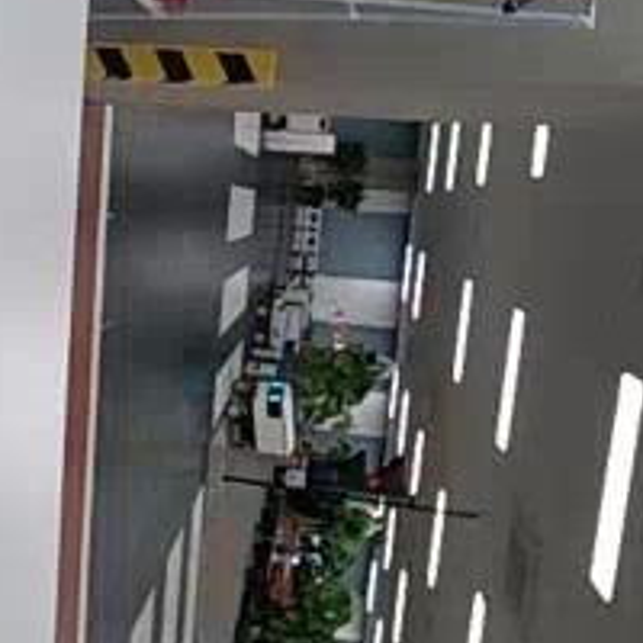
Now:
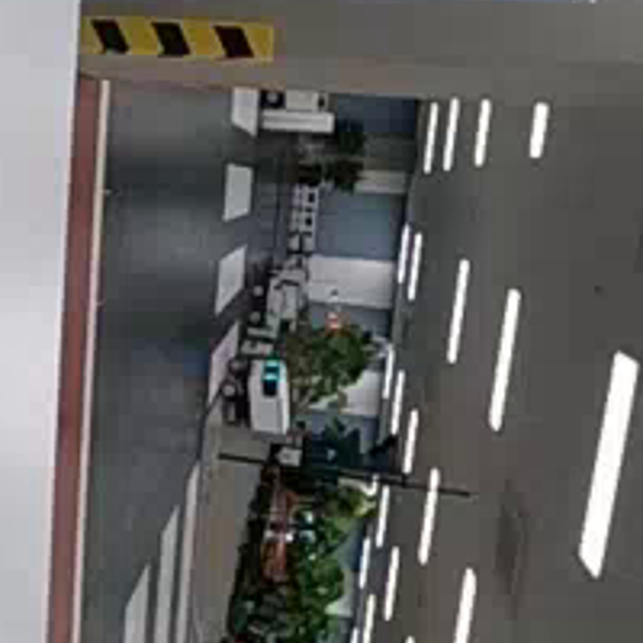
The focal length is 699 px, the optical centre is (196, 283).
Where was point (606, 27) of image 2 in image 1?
[604, 51]
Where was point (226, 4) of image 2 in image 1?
[228, 31]
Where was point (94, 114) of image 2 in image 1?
[98, 138]
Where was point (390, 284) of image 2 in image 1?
[394, 304]
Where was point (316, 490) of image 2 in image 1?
[322, 512]
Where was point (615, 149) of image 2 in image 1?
[616, 169]
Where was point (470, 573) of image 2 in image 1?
[480, 597]
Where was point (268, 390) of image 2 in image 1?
[273, 411]
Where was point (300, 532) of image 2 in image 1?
[307, 554]
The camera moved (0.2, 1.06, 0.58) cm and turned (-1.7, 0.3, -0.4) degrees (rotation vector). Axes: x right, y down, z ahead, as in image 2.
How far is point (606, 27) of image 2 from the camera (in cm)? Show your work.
Match in image 1: (604, 51)
Lens distortion: small
Corrected for the turn = (604, 51) rotated by (1.7, -0.3, 0.4) degrees = (605, 31)
Disparity in y = 31 - 27 = 4 px, too small to triangulate
Depth by eye ≈ 181.0 cm
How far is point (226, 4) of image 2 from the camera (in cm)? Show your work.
Match in image 1: (228, 31)
Lens distortion: small
Corrected for the turn = (228, 31) rotated by (1.7, -0.3, 0.4) degrees = (227, 8)
Disparity in y = 8 - 4 = 4 px, too small to triangulate
Depth by eye ≈ 199.6 cm
